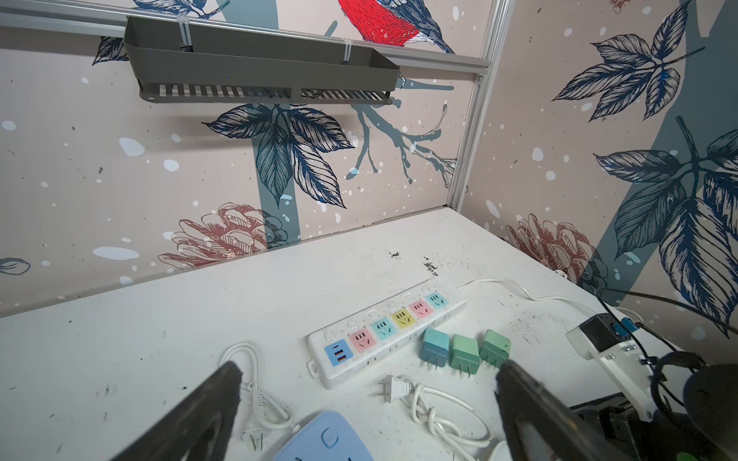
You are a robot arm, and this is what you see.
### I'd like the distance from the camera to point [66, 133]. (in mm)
Its depth is about 414 mm.

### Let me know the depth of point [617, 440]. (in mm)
It's 245 mm away.

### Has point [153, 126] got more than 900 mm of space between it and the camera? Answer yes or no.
No.

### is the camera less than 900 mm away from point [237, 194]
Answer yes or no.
Yes.

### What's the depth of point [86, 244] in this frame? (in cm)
The depth is 48.3 cm.

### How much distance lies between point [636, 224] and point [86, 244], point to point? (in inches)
approx 42.8 in

